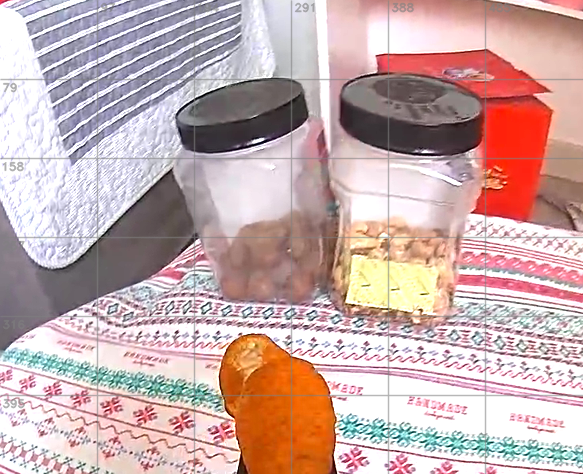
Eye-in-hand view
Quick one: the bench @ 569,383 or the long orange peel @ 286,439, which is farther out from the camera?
bench
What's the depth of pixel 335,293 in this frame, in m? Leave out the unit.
0.375
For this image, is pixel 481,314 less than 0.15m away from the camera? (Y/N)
N
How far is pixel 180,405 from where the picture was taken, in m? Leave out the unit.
0.311
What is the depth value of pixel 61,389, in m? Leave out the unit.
0.330
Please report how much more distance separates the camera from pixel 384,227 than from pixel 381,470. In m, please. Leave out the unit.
0.061
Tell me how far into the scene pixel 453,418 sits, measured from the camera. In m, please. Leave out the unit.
0.291
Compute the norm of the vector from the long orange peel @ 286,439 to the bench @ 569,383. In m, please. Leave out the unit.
0.290
